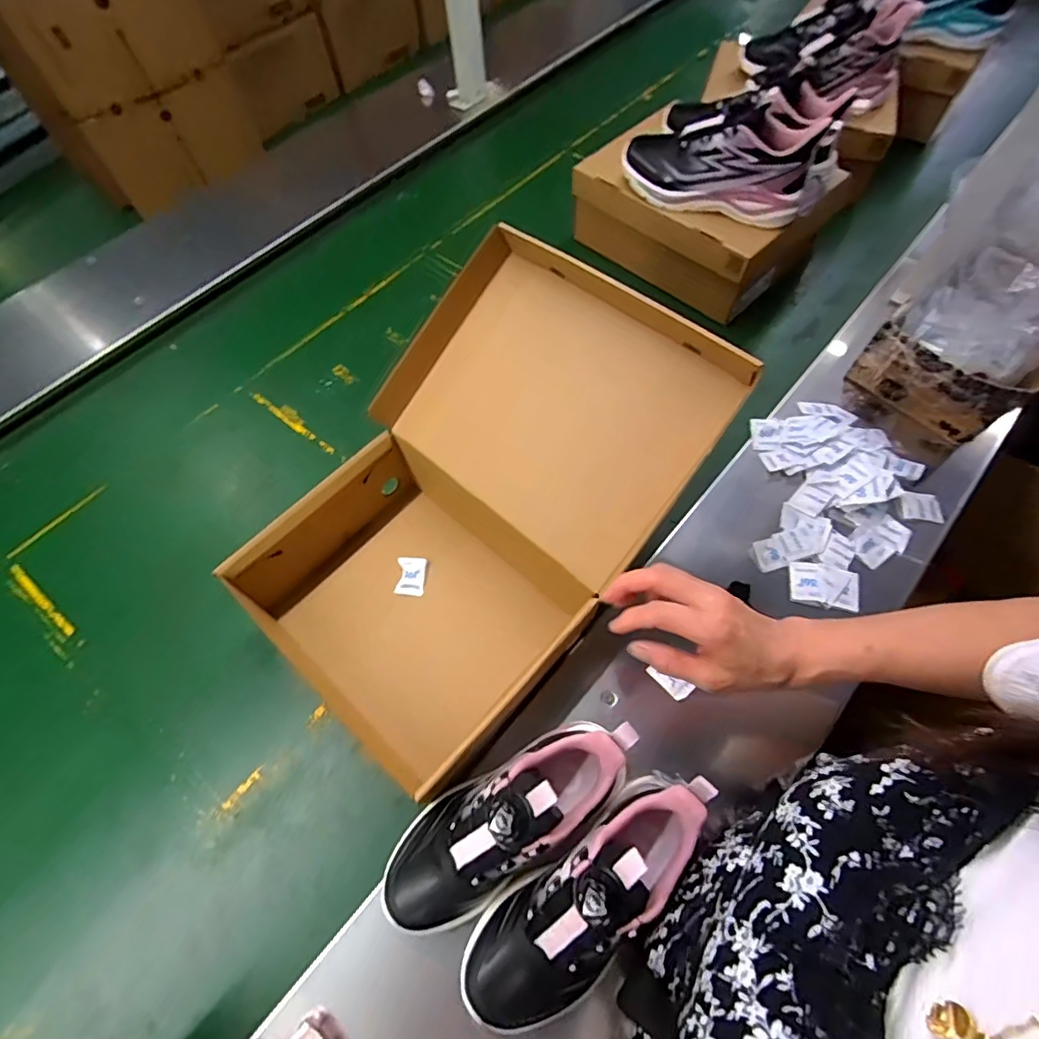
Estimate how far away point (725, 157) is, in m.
0.650
